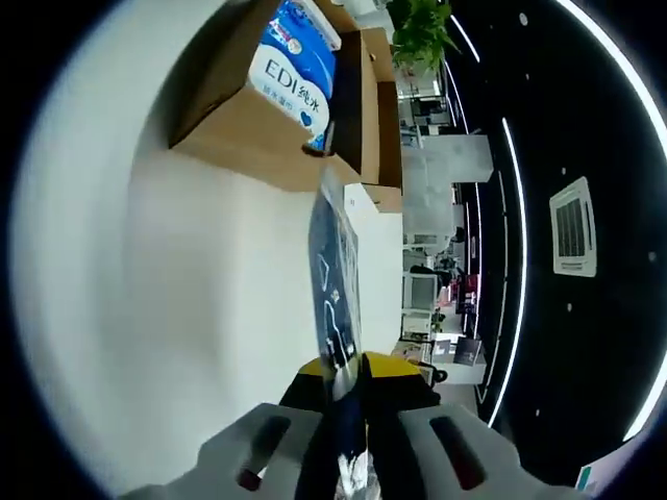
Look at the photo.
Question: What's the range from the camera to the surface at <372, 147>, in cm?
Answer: 28.6 centimetres.

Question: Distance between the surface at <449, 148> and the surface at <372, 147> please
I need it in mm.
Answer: About 5564 millimetres, straight-line.

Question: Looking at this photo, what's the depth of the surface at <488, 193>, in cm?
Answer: 442.1 centimetres from the camera.

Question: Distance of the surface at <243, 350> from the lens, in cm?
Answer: Somewhere near 18.1 centimetres.

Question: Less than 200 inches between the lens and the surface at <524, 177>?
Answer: yes

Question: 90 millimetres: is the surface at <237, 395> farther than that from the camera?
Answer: yes

